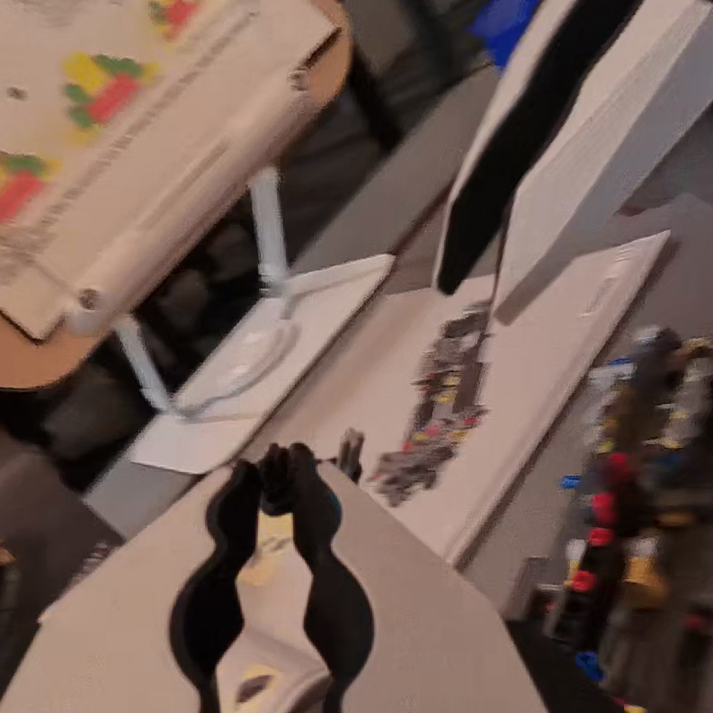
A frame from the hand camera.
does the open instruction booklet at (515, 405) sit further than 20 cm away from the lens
yep
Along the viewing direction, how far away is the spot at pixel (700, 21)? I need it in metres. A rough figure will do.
That's 0.16 m.
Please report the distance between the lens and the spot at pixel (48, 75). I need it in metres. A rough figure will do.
Its depth is about 0.47 m.
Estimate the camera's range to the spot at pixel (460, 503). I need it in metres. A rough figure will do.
It's 0.31 m away.
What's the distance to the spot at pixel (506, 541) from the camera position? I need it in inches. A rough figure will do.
About 11 in from the camera.
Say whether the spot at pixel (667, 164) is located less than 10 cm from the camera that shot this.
nope
